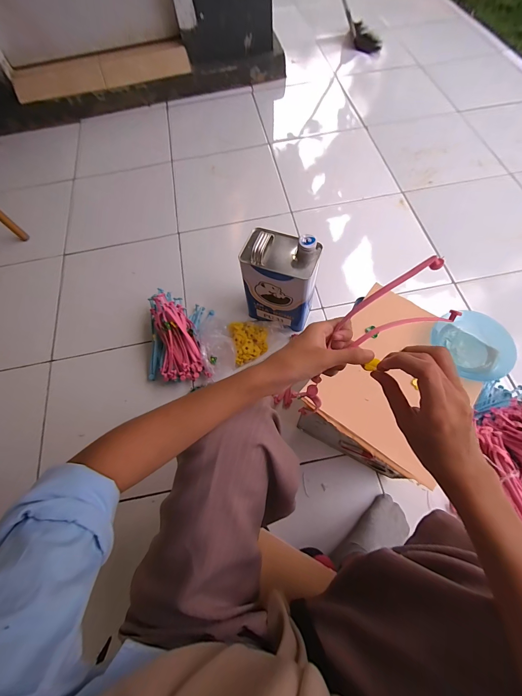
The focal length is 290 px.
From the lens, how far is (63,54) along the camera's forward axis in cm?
112.3

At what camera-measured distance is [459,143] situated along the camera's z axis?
104.8 centimetres

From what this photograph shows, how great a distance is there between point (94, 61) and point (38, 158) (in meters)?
0.444

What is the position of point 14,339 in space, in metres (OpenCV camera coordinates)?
(-0.914, -0.031, 1.062)

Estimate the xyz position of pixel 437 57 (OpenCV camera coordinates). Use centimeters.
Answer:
(80.7, -133.1, 130.9)

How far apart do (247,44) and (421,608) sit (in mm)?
1767

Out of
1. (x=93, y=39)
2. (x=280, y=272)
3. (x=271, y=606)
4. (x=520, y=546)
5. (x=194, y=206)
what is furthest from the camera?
(x=93, y=39)

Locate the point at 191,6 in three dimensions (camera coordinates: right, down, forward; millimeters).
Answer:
(-255, -1259, 1054)

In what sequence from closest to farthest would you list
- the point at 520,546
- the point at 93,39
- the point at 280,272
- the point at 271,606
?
the point at 520,546
the point at 271,606
the point at 280,272
the point at 93,39

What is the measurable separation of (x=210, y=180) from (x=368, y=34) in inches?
43.04

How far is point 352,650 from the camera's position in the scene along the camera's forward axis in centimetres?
31.7

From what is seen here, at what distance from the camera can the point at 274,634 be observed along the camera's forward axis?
33.9 cm

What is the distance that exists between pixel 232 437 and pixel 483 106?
1.721 meters

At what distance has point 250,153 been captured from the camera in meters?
1.102

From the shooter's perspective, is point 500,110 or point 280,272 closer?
point 280,272

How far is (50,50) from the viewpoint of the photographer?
1097 millimetres

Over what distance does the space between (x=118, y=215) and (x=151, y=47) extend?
0.767 m

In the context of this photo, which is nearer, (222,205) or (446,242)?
(222,205)

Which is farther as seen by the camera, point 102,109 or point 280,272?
point 102,109

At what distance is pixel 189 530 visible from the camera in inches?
12.35

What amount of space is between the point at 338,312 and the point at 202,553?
2.145ft

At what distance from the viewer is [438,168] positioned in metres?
1.018

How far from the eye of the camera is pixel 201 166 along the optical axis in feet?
3.585
